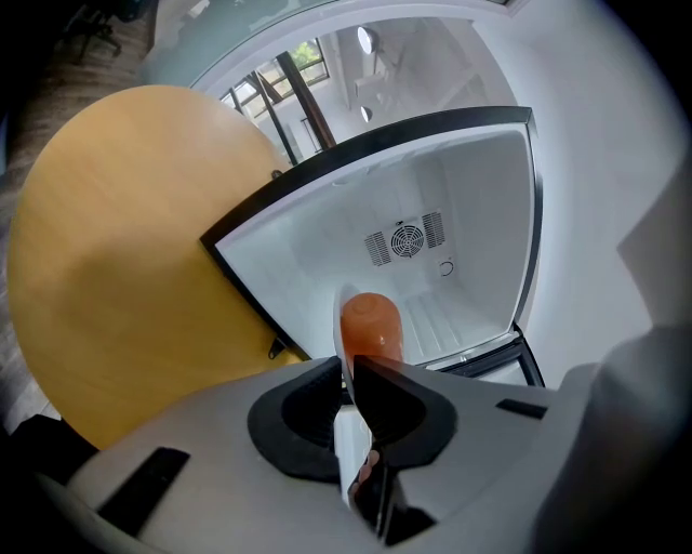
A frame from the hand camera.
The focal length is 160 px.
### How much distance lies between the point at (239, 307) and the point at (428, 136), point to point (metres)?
0.334 metres

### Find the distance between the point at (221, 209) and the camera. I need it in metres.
0.248 metres

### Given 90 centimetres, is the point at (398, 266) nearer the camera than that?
Yep

